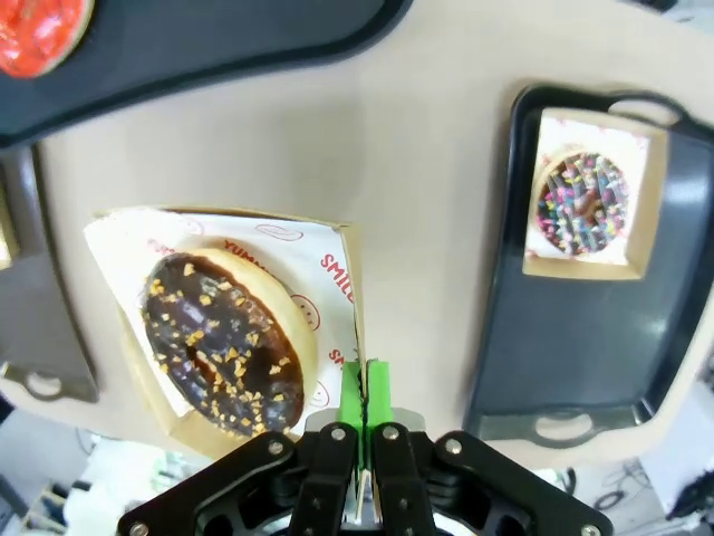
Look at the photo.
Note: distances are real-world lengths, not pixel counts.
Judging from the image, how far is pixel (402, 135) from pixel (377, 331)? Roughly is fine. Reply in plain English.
Close to 20 centimetres.

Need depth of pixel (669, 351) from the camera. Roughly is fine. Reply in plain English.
Depth: 40 centimetres.

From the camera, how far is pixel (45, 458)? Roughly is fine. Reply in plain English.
Close to 212 centimetres.

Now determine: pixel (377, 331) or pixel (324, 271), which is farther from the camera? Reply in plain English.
Pixel (377, 331) is farther.

